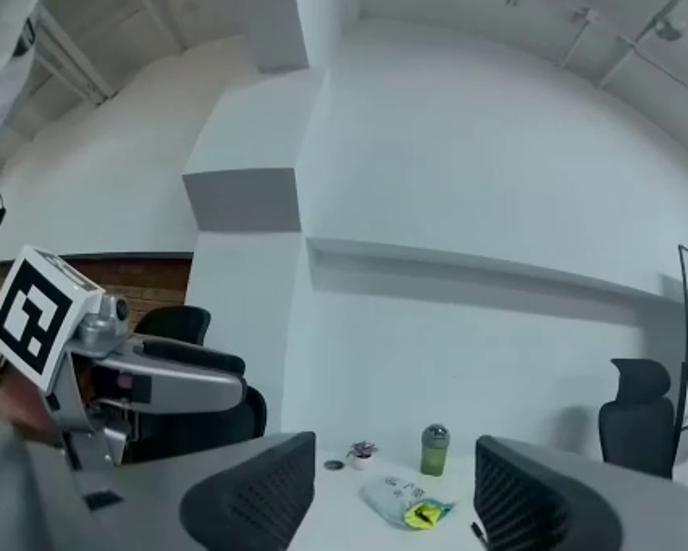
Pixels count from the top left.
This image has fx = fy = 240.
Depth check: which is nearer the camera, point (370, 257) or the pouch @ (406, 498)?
the pouch @ (406, 498)
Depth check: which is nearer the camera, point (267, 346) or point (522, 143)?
point (267, 346)
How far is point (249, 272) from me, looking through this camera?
around 79.9 centimetres
